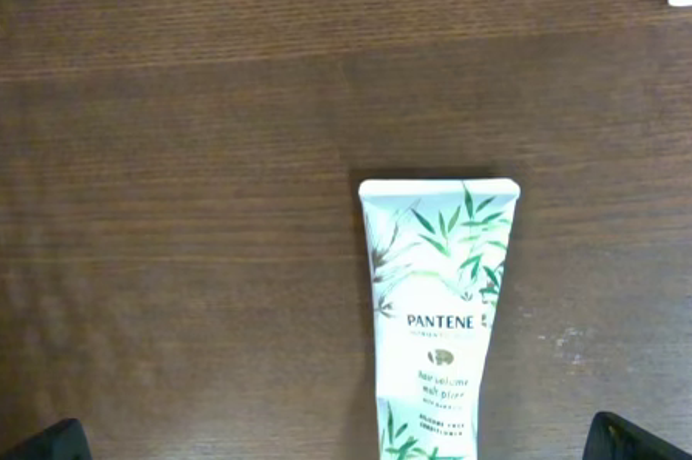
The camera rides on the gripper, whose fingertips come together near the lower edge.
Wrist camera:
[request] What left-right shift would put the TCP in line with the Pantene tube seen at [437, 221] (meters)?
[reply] Right by 0.046 m
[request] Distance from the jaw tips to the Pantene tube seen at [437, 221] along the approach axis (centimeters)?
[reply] 15.3 cm
